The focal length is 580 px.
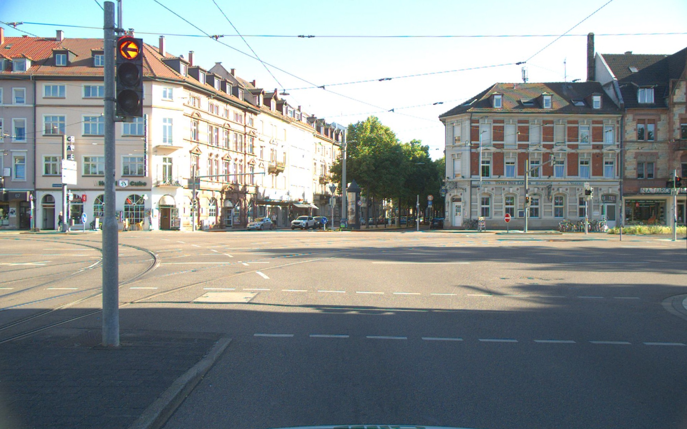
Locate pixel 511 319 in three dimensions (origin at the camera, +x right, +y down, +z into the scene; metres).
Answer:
(2.39, 1.51, 8.49)

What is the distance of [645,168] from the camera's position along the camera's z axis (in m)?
58.3

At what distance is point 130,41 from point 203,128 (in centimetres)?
5919

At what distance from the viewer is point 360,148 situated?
67624 millimetres

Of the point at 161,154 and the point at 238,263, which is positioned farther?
the point at 161,154

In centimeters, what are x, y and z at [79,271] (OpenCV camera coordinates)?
(-640, 138, 1371)

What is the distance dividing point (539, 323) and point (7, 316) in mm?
7289

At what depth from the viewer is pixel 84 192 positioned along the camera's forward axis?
187 ft

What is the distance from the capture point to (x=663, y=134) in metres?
58.3

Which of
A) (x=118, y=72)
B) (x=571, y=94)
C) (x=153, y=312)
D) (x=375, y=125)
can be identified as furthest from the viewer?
(x=375, y=125)

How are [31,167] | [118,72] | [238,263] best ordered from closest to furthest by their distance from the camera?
[118,72]
[238,263]
[31,167]

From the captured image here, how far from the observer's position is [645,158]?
58.2m

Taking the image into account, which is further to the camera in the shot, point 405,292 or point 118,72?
point 405,292

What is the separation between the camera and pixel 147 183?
187ft

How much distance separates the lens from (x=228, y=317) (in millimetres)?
7988

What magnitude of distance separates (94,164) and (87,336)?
55466 millimetres

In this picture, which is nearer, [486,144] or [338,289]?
[338,289]

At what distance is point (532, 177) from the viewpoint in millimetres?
58203

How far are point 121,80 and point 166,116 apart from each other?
5473 centimetres

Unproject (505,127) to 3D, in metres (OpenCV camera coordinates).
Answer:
(15.71, -8.05, 58.02)

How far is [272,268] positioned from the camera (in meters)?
14.6

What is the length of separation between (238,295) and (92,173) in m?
53.1

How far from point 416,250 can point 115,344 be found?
16.3 meters
